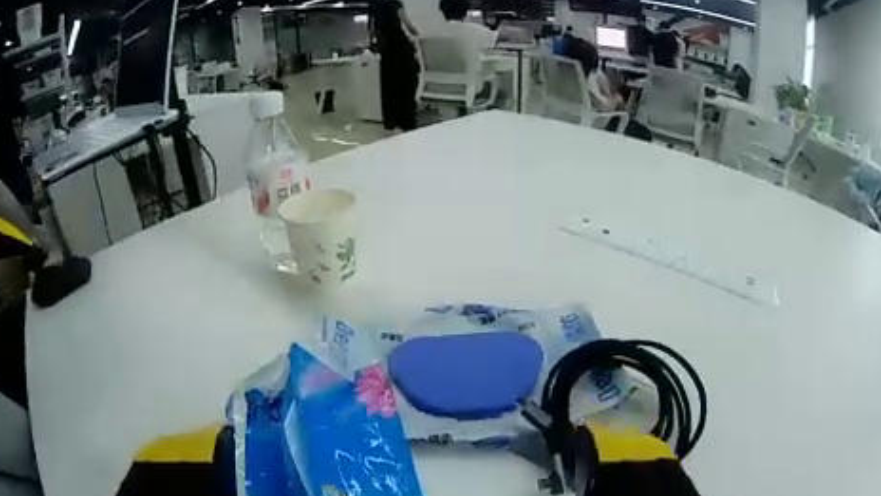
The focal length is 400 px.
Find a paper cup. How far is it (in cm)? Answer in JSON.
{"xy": [331, 265], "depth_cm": 33.6}
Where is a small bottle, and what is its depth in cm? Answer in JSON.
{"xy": [276, 162], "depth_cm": 33.8}
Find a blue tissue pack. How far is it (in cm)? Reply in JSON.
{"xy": [331, 476], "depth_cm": 16.4}
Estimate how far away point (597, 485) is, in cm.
7.8
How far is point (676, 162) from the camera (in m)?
0.69
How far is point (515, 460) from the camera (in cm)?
20.7
